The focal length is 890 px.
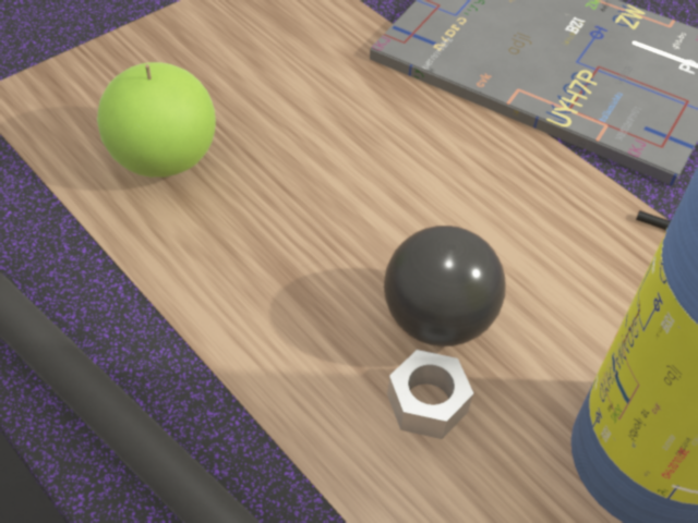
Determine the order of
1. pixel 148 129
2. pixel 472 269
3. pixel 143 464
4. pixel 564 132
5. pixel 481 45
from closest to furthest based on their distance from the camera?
pixel 143 464
pixel 472 269
pixel 148 129
pixel 564 132
pixel 481 45

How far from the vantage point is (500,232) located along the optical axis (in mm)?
558

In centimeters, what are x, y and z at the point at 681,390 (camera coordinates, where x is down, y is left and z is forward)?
(5.1, -13.2, 35.4)

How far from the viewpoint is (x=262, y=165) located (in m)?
0.59

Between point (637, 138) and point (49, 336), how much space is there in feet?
1.30

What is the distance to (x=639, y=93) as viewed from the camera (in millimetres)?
629

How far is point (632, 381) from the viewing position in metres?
0.38

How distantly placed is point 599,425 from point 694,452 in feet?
0.18

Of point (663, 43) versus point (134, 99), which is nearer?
point (134, 99)

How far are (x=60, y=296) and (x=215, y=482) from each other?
6.40 inches

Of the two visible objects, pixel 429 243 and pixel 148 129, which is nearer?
pixel 429 243

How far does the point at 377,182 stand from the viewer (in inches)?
22.88

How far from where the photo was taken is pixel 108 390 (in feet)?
1.48

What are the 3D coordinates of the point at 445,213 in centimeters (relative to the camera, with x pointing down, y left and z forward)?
(-3.1, -6.2, 56.6)

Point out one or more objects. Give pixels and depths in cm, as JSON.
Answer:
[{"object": "nut", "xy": [438, 377], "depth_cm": 47.9}, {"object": "ball", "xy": [444, 286], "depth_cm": 45.5}]

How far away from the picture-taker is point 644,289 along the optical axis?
1.204 feet

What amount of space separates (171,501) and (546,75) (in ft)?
1.31

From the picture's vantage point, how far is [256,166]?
58.7cm
